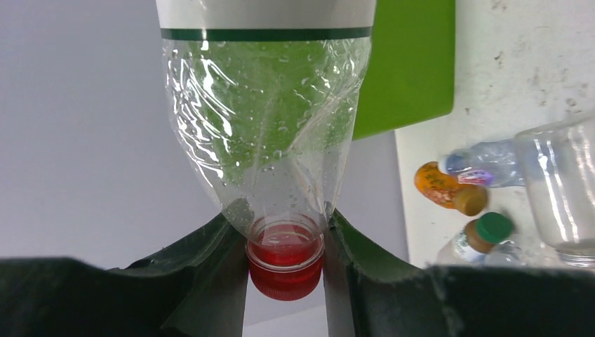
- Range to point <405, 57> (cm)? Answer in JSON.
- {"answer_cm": 44.4}
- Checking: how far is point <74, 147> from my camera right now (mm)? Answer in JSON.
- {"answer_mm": 612}
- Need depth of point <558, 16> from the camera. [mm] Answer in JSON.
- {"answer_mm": 292}
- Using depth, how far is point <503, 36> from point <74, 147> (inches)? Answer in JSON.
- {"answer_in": 29.7}
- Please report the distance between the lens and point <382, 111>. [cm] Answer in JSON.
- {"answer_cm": 47.0}
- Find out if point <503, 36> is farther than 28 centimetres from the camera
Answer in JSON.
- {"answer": true}
